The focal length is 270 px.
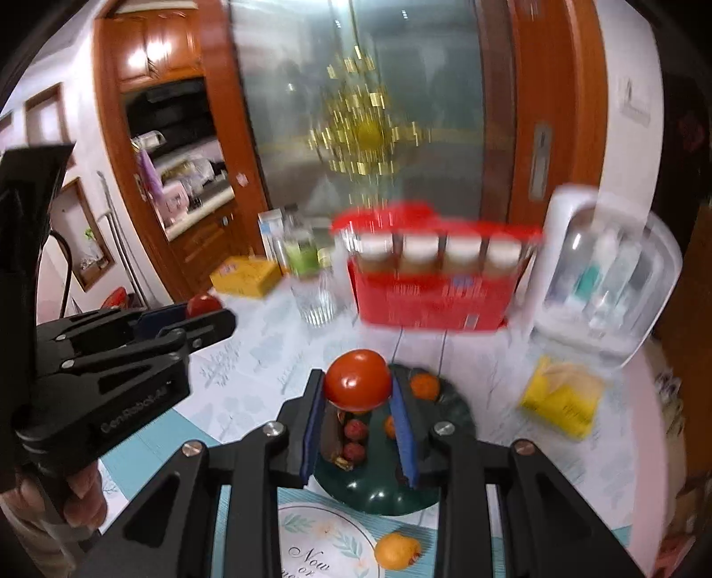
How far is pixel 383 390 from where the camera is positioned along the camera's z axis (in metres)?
0.111

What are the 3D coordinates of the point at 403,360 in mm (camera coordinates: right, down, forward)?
(81, 96, 464)

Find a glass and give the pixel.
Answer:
(318, 298)

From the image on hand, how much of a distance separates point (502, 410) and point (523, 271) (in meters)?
0.335

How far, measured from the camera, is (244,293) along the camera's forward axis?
64.8 cm

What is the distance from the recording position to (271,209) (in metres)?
0.690

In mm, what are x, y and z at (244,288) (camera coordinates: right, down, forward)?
(-282, -43, 638)

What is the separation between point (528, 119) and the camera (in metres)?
0.334

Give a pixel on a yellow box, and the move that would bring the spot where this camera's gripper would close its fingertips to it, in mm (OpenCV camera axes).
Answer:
(245, 276), offset (-282, -111, 513)

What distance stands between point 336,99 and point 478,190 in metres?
0.362

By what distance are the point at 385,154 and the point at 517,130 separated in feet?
0.909

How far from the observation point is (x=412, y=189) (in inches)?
21.38

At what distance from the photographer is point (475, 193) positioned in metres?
0.511

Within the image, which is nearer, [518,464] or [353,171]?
[518,464]

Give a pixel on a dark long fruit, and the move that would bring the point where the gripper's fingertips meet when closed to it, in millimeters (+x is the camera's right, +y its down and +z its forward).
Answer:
(332, 434), offset (-35, 137, 210)

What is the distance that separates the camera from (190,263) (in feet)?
4.253

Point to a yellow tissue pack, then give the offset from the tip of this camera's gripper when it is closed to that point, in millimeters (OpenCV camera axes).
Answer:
[565, 400], offset (300, 101, 160)

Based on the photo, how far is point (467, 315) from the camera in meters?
0.449

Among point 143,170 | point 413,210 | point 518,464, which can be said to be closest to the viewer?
point 518,464

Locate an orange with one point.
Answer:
(396, 551)

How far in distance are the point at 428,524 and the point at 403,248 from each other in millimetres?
395

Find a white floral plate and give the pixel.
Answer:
(312, 547)

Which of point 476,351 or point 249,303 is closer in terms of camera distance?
point 476,351
